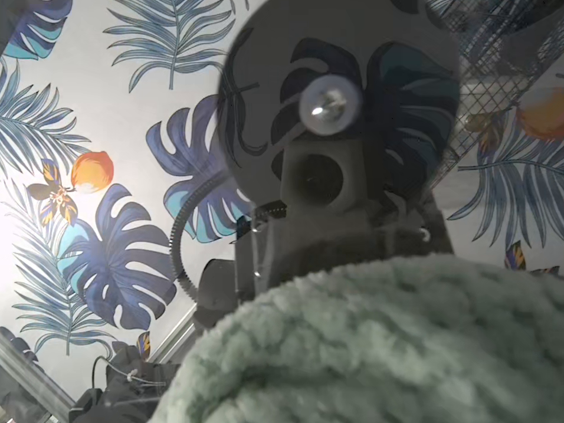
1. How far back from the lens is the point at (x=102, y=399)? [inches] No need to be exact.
14 inches
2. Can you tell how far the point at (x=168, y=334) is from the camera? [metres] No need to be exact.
0.72 metres
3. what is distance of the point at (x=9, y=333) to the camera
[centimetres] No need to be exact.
71 centimetres
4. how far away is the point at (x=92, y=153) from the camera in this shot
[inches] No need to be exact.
27 inches
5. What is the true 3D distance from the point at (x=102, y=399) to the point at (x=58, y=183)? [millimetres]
462 millimetres
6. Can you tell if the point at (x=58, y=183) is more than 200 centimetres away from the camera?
nope
